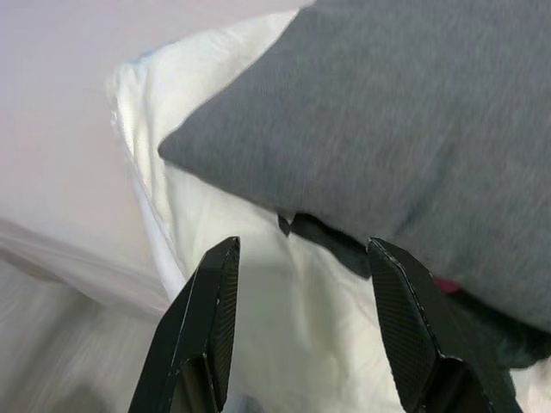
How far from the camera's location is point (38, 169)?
0.351 metres

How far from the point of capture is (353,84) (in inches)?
7.67

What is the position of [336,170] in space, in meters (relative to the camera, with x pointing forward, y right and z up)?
(0.196, 0.034, 0.016)

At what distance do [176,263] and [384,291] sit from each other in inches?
7.69

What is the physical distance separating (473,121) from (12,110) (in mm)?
454

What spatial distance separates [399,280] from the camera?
0.086 metres

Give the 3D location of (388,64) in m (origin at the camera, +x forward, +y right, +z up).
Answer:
(0.195, 0.063, 0.076)

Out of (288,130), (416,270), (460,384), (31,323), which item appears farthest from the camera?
(31,323)

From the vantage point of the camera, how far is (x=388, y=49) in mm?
200

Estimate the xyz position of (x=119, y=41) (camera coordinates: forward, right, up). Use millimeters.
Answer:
(424, -191, 192)

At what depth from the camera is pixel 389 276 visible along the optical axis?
0.306 ft

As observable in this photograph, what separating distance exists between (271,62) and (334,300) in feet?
0.527

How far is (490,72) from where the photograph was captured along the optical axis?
0.603 feet

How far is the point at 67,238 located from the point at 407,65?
1.103ft

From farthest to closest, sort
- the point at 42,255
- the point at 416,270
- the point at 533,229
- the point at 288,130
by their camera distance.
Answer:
1. the point at 42,255
2. the point at 288,130
3. the point at 533,229
4. the point at 416,270

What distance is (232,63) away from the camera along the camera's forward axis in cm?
30.9

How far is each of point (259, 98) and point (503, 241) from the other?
0.504 feet

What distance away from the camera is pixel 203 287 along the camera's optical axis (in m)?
0.084

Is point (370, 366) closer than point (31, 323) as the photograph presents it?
Yes

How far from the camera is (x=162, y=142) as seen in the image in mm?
253

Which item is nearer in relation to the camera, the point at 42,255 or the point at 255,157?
the point at 255,157

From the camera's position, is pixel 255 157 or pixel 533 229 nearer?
pixel 533 229

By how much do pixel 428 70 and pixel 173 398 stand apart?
0.638 feet
